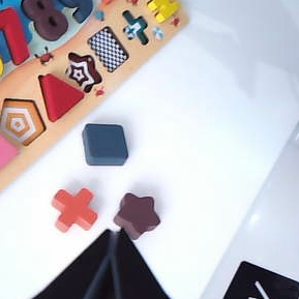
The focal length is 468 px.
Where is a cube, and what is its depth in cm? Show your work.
Position in the image: (105, 145)
Edge pixels: (83, 144), (126, 144)
Apparent size = 126 - 83 = 43 px
Real size ≈ 3.4 cm
Distance = focal length · real size / apparent size = 468 · 3.4 / 43 = 37.0 cm
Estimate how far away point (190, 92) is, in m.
0.431
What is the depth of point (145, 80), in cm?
41.5
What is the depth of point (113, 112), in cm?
38.2
